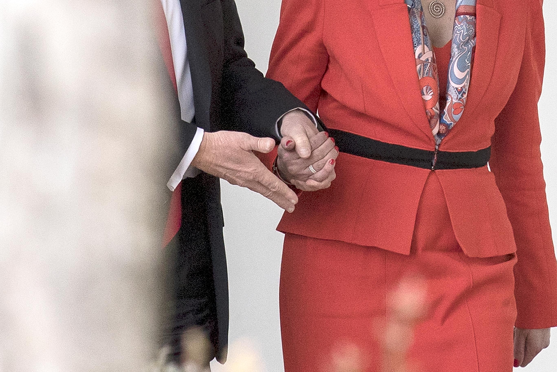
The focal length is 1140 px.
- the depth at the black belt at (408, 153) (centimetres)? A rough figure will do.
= 210
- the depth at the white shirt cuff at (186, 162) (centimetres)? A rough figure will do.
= 184
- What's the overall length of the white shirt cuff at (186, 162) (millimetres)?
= 109
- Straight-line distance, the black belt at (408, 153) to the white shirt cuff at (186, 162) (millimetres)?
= 468
